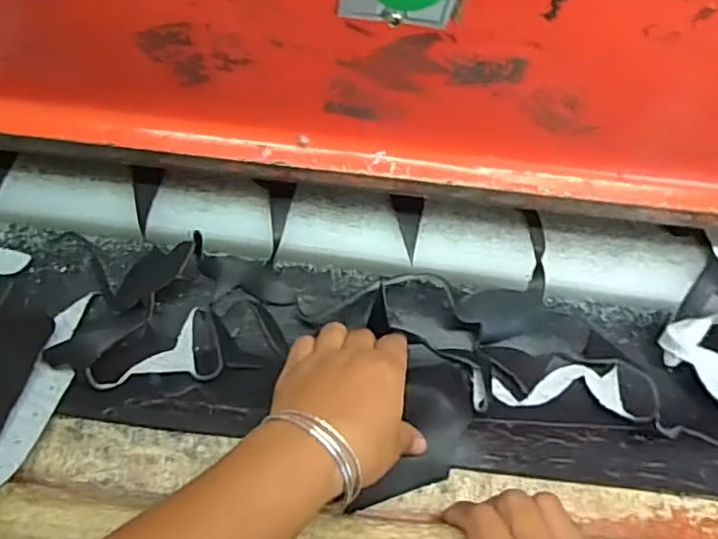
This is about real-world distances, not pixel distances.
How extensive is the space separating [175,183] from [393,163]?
17.6 cm

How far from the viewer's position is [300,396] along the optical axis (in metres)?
0.384

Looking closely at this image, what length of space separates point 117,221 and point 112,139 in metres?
0.085

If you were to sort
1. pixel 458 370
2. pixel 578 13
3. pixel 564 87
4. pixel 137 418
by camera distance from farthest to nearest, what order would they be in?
1. pixel 458 370
2. pixel 137 418
3. pixel 564 87
4. pixel 578 13

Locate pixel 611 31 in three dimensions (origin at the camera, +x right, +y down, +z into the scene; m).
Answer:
(0.137, -0.130, 0.341)

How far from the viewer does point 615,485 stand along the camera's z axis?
0.462m

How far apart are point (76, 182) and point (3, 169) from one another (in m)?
0.056

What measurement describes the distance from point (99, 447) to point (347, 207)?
25.2cm

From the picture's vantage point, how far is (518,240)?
50.9 cm

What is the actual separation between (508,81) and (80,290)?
0.349 m

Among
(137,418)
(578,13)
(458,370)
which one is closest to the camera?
(578,13)

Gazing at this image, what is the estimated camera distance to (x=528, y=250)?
1.658 feet

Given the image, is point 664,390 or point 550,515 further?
point 664,390

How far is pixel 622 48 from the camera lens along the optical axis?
13.83 inches

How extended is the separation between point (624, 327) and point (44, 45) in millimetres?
480

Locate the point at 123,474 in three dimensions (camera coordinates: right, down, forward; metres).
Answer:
(-0.160, 0.137, 0.422)

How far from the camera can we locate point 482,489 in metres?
0.451

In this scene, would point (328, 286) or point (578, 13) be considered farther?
point (328, 286)

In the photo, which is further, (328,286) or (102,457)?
(328,286)

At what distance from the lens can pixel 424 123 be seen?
429 millimetres

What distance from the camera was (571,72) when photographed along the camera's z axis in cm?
37.3

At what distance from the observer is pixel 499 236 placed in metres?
0.511

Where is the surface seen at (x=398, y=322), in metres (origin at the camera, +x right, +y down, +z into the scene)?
(0.030, 0.041, 0.499)
